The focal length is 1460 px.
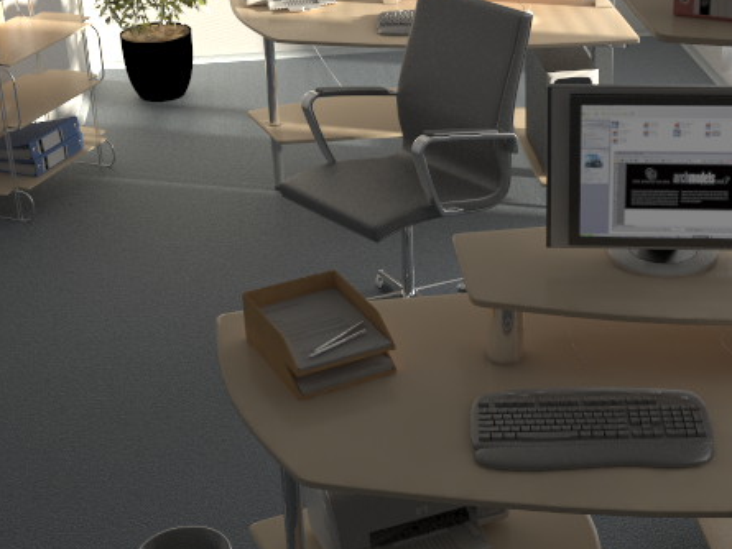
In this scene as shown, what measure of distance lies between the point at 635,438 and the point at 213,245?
288 centimetres

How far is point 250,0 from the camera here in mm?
5650

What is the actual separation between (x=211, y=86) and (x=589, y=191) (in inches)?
166

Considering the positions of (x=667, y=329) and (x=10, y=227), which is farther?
(x=10, y=227)

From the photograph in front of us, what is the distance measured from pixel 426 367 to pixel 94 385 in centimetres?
175

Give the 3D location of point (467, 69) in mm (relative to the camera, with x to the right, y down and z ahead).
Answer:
(320, -642, 4542)

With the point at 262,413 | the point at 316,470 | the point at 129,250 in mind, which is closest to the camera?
the point at 316,470

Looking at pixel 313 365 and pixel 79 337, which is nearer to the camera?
pixel 313 365

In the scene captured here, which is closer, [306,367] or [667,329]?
[306,367]

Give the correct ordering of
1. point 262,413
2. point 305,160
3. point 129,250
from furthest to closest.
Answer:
point 305,160
point 129,250
point 262,413

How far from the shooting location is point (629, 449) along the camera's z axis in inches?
110

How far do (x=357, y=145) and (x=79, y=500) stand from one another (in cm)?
264

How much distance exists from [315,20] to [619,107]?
8.69ft

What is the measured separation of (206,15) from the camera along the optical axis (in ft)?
24.0

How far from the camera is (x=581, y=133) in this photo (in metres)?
3.05

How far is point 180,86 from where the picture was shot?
6.88m

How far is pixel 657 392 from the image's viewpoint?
2.97 m

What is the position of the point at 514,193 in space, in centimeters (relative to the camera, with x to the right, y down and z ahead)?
(59, -32, 577)

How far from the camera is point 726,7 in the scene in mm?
2818

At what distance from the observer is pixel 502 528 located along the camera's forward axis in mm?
3374

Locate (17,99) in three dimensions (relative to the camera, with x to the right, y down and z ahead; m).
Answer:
(-1.29, -0.65, 5.51)

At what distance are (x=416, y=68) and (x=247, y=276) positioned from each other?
1029 mm

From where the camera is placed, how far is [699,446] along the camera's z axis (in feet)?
9.18
